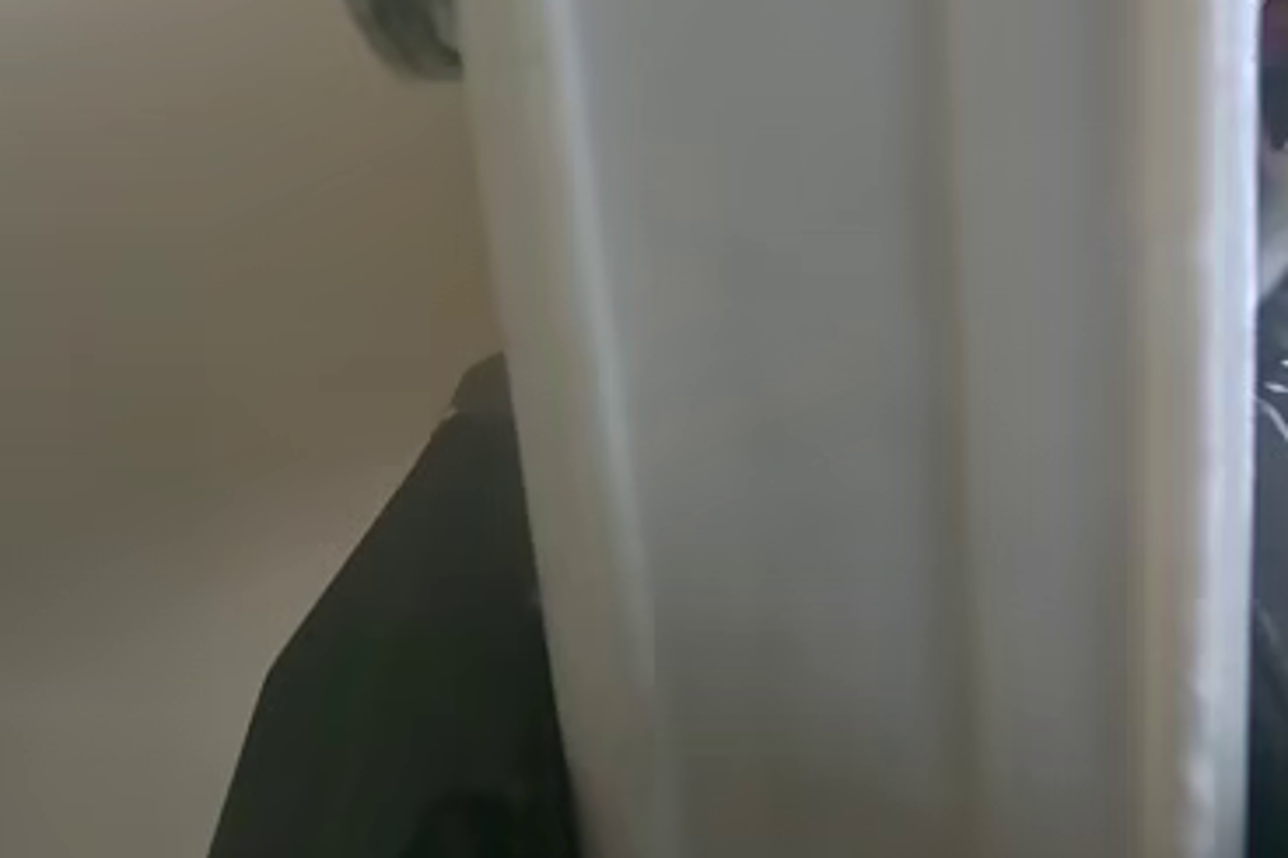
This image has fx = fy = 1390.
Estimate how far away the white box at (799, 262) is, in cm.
5.7
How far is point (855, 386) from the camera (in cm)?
5.6
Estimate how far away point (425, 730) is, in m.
0.058
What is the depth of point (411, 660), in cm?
6.2
